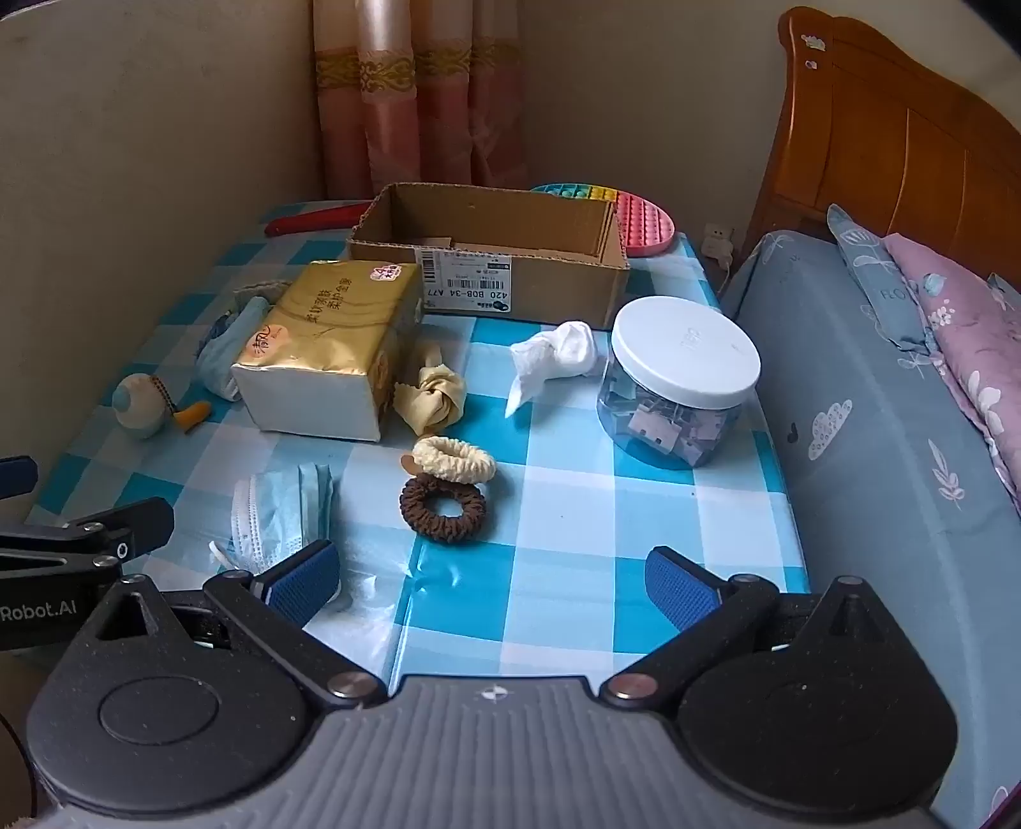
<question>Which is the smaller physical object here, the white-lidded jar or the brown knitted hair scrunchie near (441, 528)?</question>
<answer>brown knitted hair scrunchie</answer>
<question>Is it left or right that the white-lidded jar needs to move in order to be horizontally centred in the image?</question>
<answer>left</answer>
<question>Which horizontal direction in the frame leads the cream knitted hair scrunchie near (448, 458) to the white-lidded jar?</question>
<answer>right</answer>
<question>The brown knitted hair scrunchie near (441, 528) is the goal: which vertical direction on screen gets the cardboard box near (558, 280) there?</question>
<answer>down</answer>
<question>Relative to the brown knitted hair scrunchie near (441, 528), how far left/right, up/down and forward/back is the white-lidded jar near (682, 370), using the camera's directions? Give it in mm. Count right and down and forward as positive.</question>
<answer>(+134, -86, +7)</answer>
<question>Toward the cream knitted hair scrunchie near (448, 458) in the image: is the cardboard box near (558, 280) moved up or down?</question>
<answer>down</answer>
